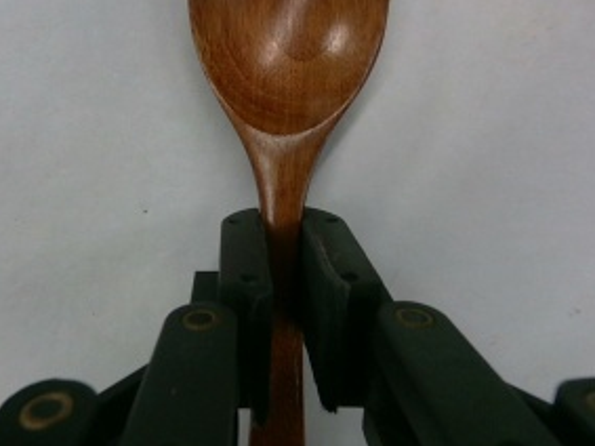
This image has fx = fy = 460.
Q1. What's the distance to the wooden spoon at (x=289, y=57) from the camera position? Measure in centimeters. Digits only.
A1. 8.2

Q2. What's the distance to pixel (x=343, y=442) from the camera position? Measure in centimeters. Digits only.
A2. 11.6

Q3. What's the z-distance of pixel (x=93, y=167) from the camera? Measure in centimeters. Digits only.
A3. 10.5

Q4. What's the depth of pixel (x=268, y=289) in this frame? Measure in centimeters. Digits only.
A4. 7.1

